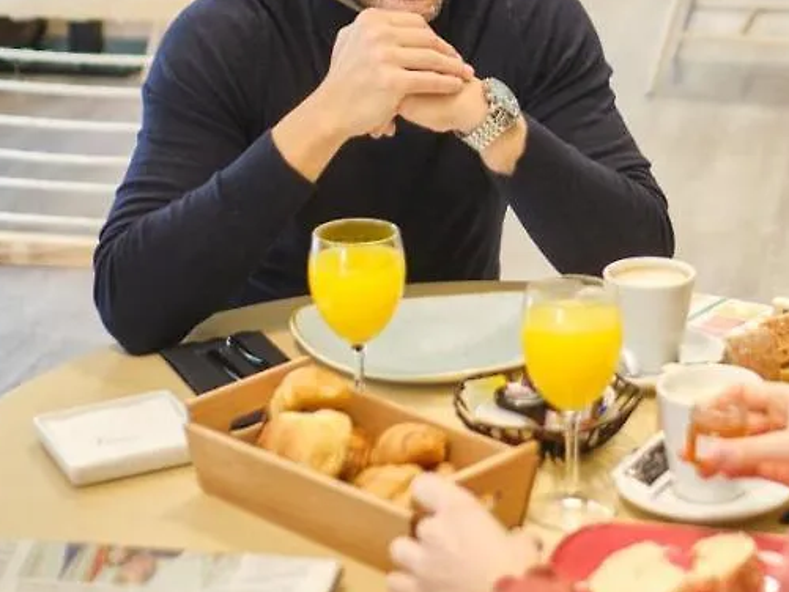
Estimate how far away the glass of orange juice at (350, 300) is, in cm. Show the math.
Endpoints: (358, 218), (358, 384)
True size ≈ 13.9 cm
Size in the image = 384 − 218 = 166 px
Focal length ≈ 1850 px
Depth = focal length × true size ÷ size in the image = 1850 × 13.9 ÷ 166 = 154.9 cm
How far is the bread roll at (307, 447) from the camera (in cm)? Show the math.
Endpoints: (265, 421), (354, 454)
True size ≈ 7.0 cm
Size in the image = √((354 − 265)² + (454 − 421)²) = 95 px
Depth = focal length × true size ÷ size in the image = 1850 × 7.0 ÷ 95 = 136.3 cm
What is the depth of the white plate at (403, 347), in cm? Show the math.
Endpoints: (293, 339), (522, 321)
True size ≈ 21.2 cm
Size in the image = √((522 − 293)² + (339 − 321)²) = 230 px
Depth = focal length × true size ÷ size in the image = 1850 × 21.2 ÷ 230 = 170.5 cm
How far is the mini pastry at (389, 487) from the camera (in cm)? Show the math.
Endpoints: (354, 485), (425, 469)
True size ≈ 5.2 cm
Size in the image = √((425 − 354)² + (485 − 469)²) = 73 px
Depth = focal length × true size ÷ size in the image = 1850 × 5.2 ÷ 73 = 131.8 cm
